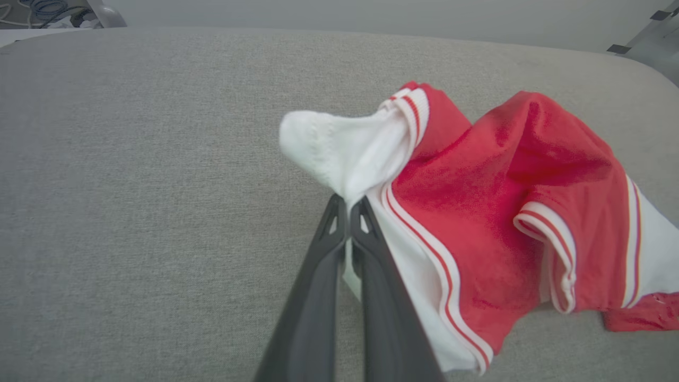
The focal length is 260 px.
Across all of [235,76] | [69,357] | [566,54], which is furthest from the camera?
[566,54]

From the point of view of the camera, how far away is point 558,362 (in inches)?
7.01

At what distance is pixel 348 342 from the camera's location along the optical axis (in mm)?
161

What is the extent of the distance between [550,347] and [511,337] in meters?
0.03

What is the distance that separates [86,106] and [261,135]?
0.17 metres

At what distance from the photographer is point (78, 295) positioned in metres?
0.16

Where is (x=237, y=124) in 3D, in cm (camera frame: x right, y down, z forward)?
(-9.1, -5.2, 23.2)

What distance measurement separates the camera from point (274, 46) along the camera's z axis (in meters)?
0.30

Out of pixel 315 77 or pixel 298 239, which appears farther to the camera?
pixel 315 77

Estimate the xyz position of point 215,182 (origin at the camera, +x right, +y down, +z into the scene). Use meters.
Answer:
(-0.097, 0.000, 0.204)

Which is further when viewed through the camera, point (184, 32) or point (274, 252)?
point (184, 32)

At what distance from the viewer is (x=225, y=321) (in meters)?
0.16

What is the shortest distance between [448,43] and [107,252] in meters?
0.44

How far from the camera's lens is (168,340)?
0.511ft

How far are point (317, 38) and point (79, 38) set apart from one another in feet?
0.90

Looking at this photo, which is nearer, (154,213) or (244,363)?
(244,363)

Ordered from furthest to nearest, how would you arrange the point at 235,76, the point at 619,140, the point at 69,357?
the point at 619,140 → the point at 235,76 → the point at 69,357

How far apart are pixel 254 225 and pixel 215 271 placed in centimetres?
3.9

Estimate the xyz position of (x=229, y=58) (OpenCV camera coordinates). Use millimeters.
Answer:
(-118, -134, 277)

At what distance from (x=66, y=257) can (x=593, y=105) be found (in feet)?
1.85

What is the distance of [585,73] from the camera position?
36.9cm

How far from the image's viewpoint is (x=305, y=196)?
0.21m

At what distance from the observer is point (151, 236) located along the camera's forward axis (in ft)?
0.59
